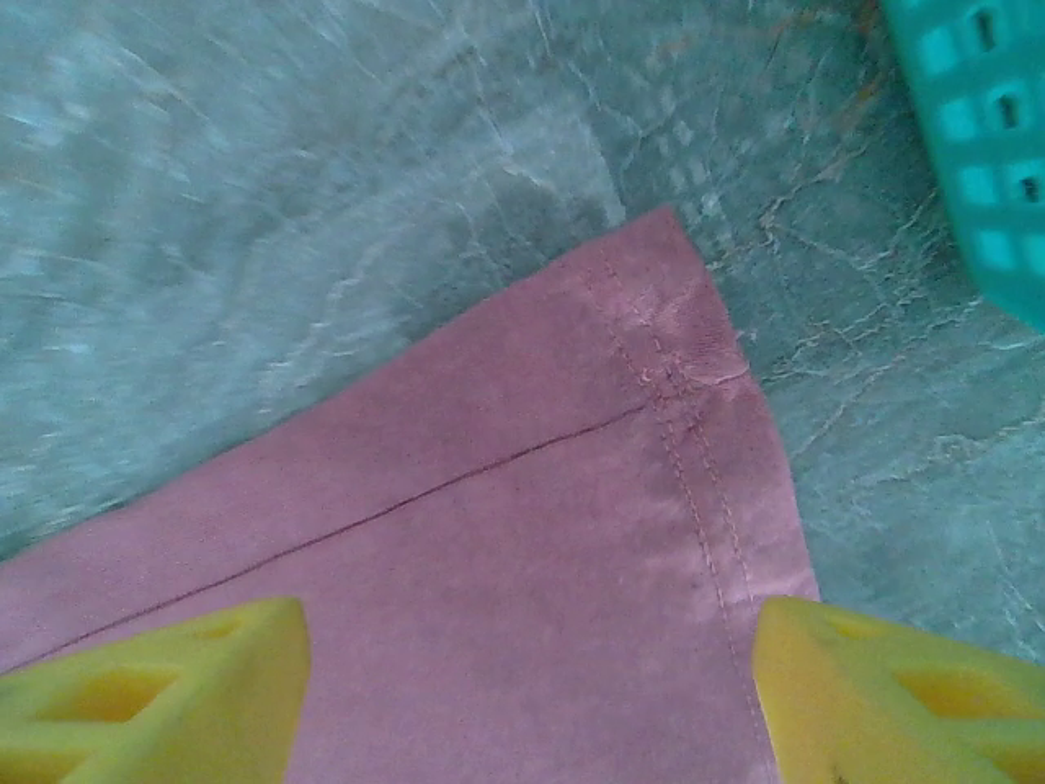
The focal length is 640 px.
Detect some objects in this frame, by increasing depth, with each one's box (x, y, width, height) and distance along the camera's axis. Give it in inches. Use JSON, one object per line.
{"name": "teal plastic basket", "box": [880, 0, 165, 330], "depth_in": 3.6}
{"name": "pink cloth", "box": [0, 209, 815, 575], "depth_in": 5.2}

